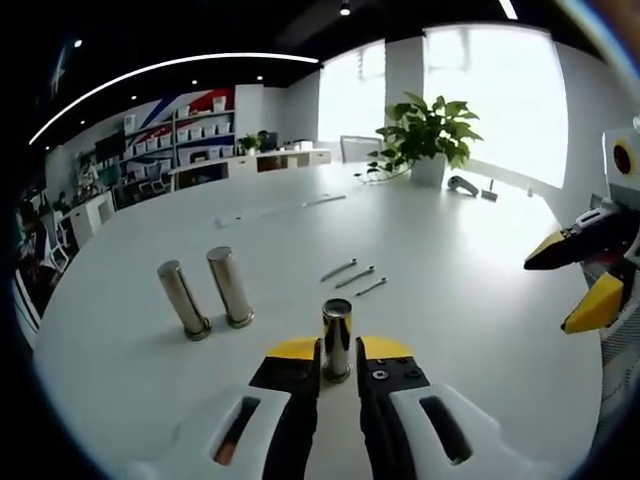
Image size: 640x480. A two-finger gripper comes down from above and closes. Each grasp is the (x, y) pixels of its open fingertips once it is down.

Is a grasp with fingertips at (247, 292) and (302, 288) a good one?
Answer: No

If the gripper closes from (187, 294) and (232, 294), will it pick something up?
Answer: No

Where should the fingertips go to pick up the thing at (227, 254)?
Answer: [[205, 288], [253, 285]]

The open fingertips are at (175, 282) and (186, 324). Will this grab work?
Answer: Yes

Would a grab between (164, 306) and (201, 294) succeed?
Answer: Yes

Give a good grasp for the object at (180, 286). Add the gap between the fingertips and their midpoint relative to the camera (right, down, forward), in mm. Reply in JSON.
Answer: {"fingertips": [[176, 325], [189, 279]], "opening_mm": 54, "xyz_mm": [-114, 42, 127]}

